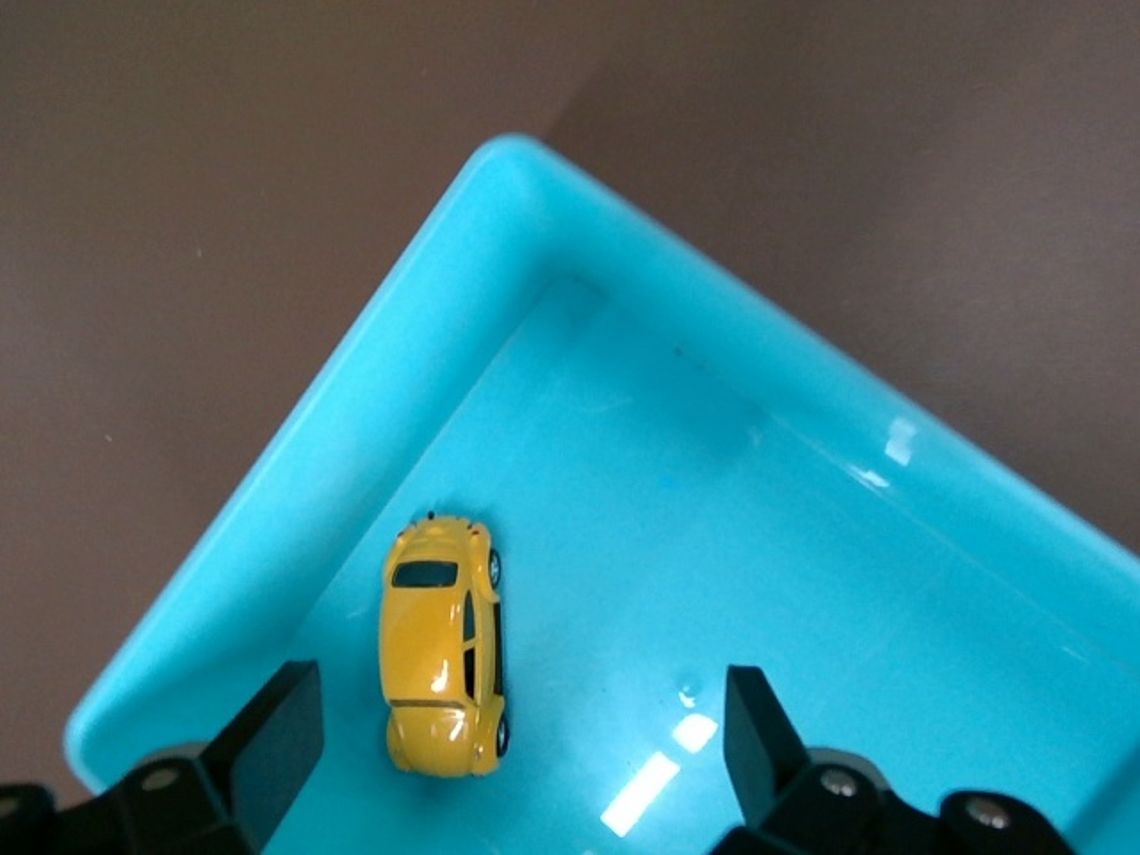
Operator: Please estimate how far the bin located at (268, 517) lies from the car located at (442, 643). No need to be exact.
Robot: That's roughly 8 centimeters.
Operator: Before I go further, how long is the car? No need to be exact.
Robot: Probably 11 centimeters.
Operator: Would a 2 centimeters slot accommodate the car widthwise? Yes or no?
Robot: No.
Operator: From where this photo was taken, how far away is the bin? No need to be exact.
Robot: I'd estimate 23 centimeters.
